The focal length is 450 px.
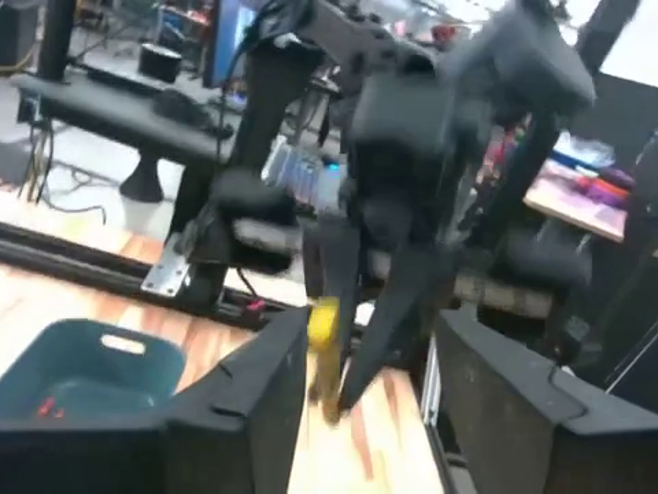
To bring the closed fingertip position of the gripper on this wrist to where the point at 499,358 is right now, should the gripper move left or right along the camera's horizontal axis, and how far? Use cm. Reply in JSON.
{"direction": "right", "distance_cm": 1.9}

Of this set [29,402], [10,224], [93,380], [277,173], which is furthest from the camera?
[277,173]

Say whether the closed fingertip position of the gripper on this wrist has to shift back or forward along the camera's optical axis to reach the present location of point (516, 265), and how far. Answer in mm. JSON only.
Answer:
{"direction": "forward", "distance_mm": 96}

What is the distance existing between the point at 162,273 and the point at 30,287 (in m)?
0.172

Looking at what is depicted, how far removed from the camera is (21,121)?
953 mm

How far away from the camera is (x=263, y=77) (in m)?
0.510

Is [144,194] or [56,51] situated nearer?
[56,51]

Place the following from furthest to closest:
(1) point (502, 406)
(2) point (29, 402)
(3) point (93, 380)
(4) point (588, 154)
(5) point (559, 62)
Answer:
(4) point (588, 154) → (3) point (93, 380) → (2) point (29, 402) → (5) point (559, 62) → (1) point (502, 406)

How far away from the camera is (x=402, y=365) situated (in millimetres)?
756

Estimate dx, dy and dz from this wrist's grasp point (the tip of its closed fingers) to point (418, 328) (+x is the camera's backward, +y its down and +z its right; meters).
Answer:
(-0.114, 0.021, 0.034)

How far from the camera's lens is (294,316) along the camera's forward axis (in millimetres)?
101

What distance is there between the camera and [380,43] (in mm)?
299

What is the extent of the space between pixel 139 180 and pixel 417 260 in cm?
284.3

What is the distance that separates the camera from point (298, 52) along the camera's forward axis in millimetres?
503

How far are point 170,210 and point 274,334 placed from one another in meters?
2.889

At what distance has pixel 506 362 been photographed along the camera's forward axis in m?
0.076

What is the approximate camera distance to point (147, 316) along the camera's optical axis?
2.075ft

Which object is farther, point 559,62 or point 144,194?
point 144,194

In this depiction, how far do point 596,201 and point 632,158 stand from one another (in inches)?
27.02

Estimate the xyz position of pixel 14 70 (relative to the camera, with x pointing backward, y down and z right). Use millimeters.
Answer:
(-3724, -1479, -2644)

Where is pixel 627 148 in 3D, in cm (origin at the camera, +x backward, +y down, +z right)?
(-270.7, -60.5, 184.2)

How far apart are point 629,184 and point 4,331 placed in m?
2.705

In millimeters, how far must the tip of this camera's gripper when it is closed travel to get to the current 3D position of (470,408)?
32

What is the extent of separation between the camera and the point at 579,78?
232 millimetres

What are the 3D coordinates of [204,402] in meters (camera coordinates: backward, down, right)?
(-0.062, 0.022, -0.017)

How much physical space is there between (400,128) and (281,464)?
0.153 meters

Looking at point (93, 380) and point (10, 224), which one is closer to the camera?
point (93, 380)
